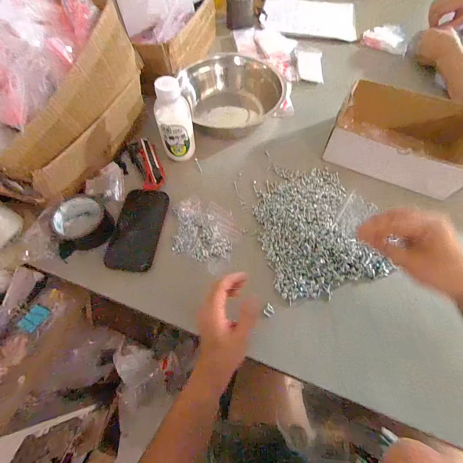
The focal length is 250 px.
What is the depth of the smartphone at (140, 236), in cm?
46.0
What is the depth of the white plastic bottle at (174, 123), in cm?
46.9
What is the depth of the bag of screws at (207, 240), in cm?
45.1
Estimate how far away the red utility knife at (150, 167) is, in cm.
51.9
